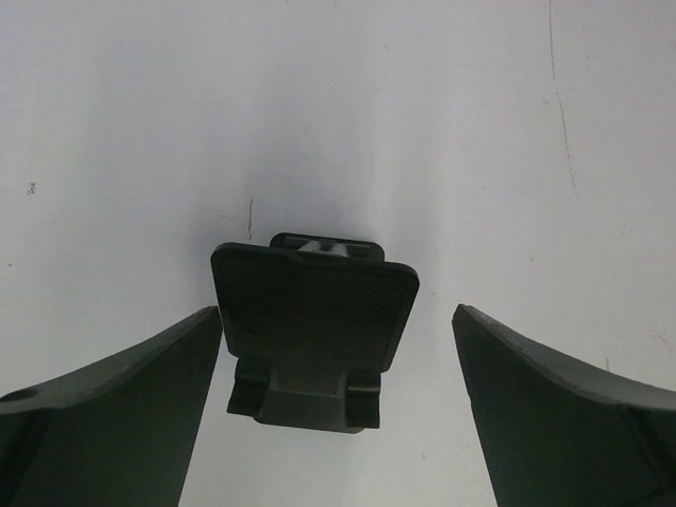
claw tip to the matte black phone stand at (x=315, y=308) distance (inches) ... 0.3
